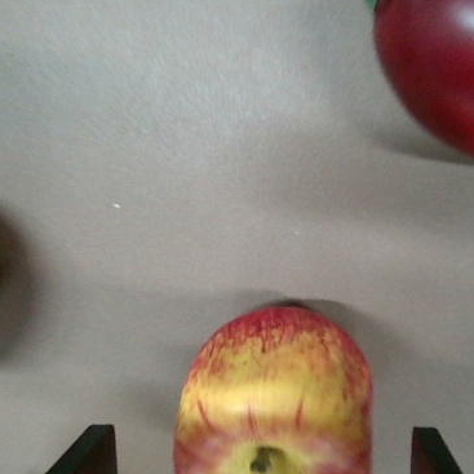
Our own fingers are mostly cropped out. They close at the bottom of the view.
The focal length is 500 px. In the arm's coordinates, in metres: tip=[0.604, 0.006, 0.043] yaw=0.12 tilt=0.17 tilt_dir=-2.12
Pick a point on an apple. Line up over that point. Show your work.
Apple: pixel (273, 448)
Where the gripper would land: (263, 454)
Offset right in the image ≈ 0.005 m
Offset up in the image ≈ 0.011 m
Image right, in the arm's axes = (cos(yaw), sin(yaw)) = (cos(0.12), sin(0.12)) = (0.993, 0.120)
Image up, in the arm's axes = (-sin(yaw), cos(yaw)) = (-0.120, 0.993)
Move = offset right × image right + offset up × image up = 0.005 × (0.993, 0.120) + 0.011 × (-0.120, 0.993) = (0.004, 0.012) m
Goal = tip + move = (0.604, 0.006) + (0.004, 0.012) = (0.608, 0.018) m
Length of the move = √(0.004² + 0.012²) = 0.013 m
Lined up before moving (within 0.02 m)? 0.013 < 0.02, so yes
